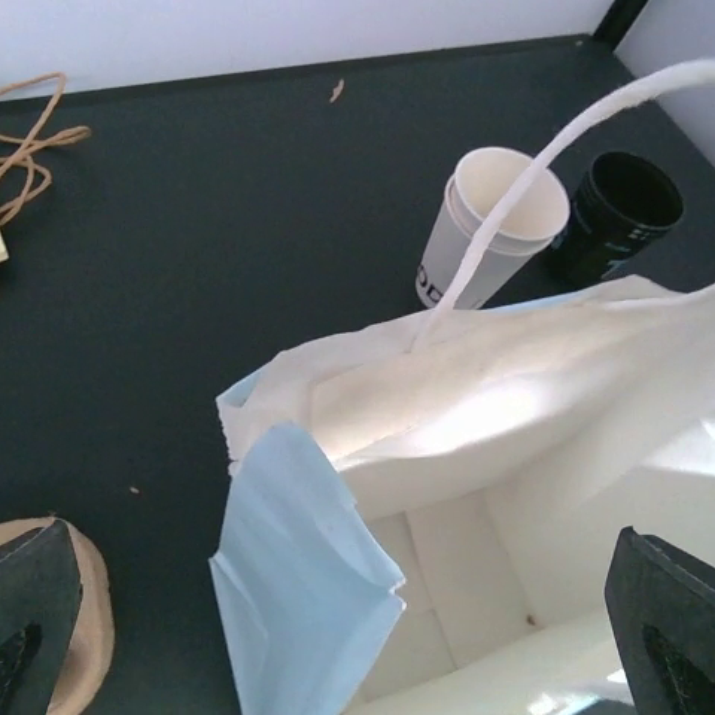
Q: Whether the cream-white paper coffee cup is to the gripper's right.
1) Yes
2) No
A: 1
Q: Which vertical way does the arm shift, in its camera's picture, to aim straight at the cream-white paper coffee cup?
1) up
2) down
A: 1
Q: Is the gripper going to be short of the cream-white paper coffee cup even after moving 22 cm in the direction it points?
1) No
2) Yes
A: 2
